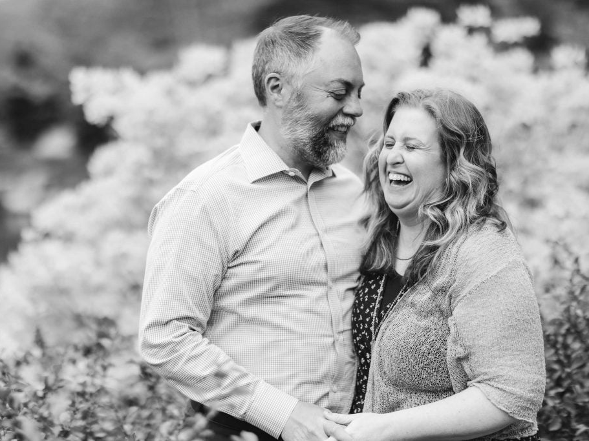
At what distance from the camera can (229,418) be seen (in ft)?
8.56

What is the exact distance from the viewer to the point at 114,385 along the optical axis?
313 centimetres

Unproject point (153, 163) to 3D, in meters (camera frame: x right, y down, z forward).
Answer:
(-1.02, -0.41, 5.43)

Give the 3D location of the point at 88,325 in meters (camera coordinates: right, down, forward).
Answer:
(-1.12, 0.57, 4.10)

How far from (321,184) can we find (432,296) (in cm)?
76

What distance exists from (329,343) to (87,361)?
131cm

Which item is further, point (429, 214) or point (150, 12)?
point (150, 12)

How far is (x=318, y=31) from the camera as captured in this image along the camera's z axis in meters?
2.80

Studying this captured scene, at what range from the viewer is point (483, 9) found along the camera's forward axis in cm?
515

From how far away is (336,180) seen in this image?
9.84 ft

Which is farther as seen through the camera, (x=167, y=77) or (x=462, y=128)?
(x=167, y=77)

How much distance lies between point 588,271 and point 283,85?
177 cm

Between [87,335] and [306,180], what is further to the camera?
[87,335]

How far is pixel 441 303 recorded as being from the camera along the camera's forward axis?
232 centimetres

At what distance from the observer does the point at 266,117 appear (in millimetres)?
2912

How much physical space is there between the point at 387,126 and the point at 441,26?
10.6ft

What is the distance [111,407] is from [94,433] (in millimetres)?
271

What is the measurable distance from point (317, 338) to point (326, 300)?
14cm

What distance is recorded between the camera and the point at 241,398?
97.9 inches

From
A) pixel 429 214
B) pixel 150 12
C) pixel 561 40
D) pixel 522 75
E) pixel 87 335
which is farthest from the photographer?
pixel 150 12

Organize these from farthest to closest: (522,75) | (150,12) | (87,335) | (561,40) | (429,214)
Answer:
(150,12) > (561,40) > (522,75) > (87,335) > (429,214)

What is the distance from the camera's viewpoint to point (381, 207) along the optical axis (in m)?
2.78

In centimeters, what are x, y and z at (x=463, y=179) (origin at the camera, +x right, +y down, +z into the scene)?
(54, -13, 244)
